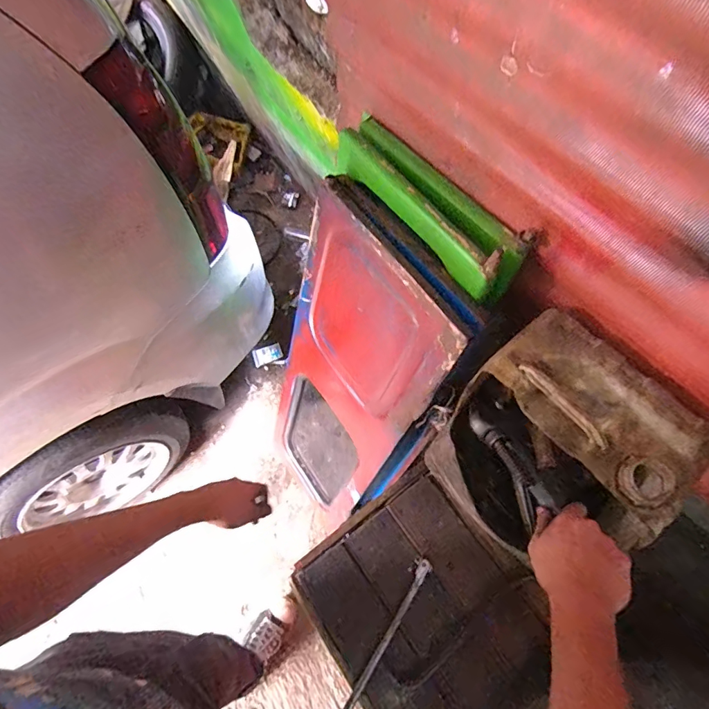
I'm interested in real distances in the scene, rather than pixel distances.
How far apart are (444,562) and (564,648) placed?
37.3 cm

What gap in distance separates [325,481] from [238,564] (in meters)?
0.394

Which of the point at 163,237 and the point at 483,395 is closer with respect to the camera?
the point at 483,395

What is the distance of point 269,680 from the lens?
1.230 meters

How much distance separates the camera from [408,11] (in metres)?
0.551

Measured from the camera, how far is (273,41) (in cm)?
120.3

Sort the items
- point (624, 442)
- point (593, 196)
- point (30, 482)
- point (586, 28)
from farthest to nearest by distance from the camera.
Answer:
1. point (30, 482)
2. point (624, 442)
3. point (593, 196)
4. point (586, 28)

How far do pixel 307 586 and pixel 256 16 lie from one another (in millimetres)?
1366

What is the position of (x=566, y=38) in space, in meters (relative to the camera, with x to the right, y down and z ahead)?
(0.199, -0.296, 0.424)

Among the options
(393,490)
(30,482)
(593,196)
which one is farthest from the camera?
(30,482)

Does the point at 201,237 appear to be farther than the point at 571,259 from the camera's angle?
Yes

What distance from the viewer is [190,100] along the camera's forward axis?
2.141 m

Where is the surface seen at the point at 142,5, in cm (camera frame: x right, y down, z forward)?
(-80.3, -132.6, 171.7)

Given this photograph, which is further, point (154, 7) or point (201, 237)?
point (154, 7)

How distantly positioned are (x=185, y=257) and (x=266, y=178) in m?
1.100

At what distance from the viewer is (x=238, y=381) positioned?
5.487 feet

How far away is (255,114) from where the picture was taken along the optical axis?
72.00 inches

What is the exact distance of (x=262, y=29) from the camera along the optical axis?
1.221 metres

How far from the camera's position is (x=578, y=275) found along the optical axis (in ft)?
1.986

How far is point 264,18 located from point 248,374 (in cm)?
107.8

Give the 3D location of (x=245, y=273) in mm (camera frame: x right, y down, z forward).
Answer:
(-271, -200, 1124)

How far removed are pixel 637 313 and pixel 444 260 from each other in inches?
10.26

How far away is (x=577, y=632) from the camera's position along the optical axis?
418 millimetres
